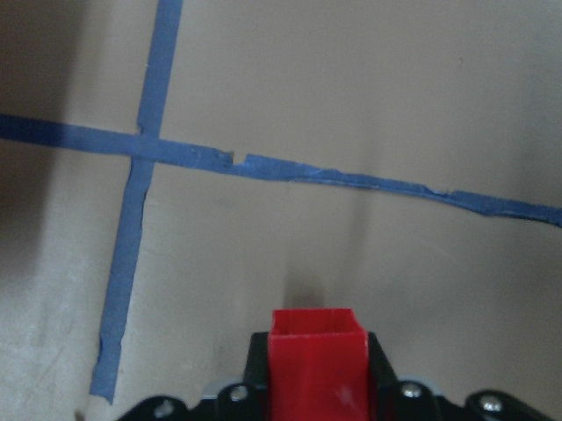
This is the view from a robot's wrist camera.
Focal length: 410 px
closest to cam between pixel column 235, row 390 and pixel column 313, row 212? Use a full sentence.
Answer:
Between pixel column 235, row 390 and pixel column 313, row 212, the one that comes first in depth is pixel column 235, row 390.
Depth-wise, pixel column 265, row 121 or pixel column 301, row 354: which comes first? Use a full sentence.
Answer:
Between pixel column 265, row 121 and pixel column 301, row 354, the one closer to the camera is pixel column 301, row 354.
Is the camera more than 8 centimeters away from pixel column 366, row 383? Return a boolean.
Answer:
True
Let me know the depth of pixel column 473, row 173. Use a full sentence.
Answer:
The range from the camera to pixel column 473, row 173 is 17.5 centimeters.
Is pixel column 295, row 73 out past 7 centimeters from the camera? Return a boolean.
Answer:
True
